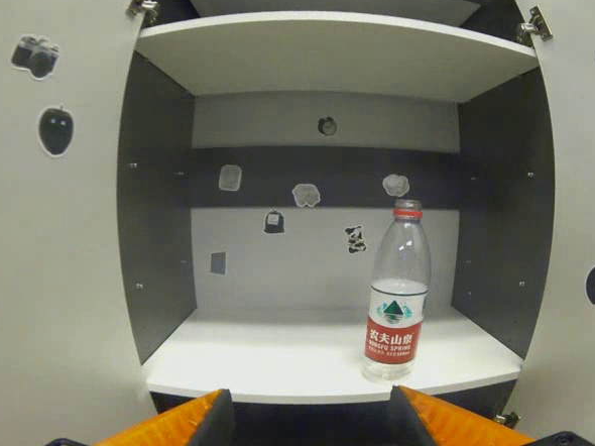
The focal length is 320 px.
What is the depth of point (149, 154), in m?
0.365
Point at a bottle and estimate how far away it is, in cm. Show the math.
Location: (401, 269)
Opposite edges: (371, 285), (426, 295)
Apparent span = sqrt((426 - 371)^2 + (295 - 285)^2) = 56 px
Actual span ≈ 5.7 cm
Distance from the camera = focal length * actual span / apparent span = 320 * 5.7 / 56 = 32.6 cm
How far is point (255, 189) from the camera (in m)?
0.543
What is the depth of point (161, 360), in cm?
35.5
